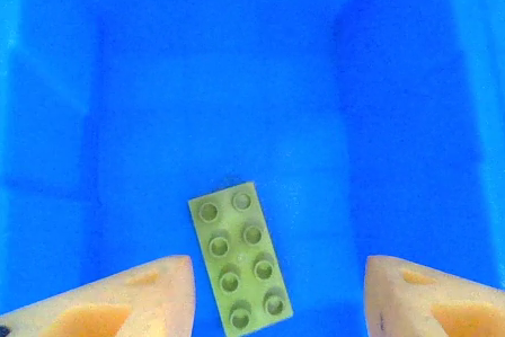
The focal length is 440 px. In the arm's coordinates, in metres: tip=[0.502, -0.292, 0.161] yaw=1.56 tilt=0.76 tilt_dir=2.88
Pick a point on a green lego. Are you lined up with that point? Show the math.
Green lego: pixel (239, 259)
Going straight down, the gripper lands at: (221, 258)
Error right in the picture: about 0.008 m
Error up in the picture: about -0.001 m
Picture right, in the arm's axes = (cos(yaw), sin(yaw)) = (cos(1.56), sin(1.56)) = (0.011, 1.000)
Picture up, in the arm's axes = (-sin(yaw), cos(yaw)) = (-1.000, 0.011)
Move = error right * picture right + error up * picture up = 0.008 * (0.011, 1.000) + (-0.001) * (-1.000, 0.011) = (0.001, 0.008) m
Goal = tip + move = (0.502, -0.292) + (0.001, 0.008) = (0.503, -0.284) m
Length of the move = sqrt(0.001^2 + 0.008^2) = 0.008 m
Lined up (within 0.02 m)? 0.008 < 0.02, so yes
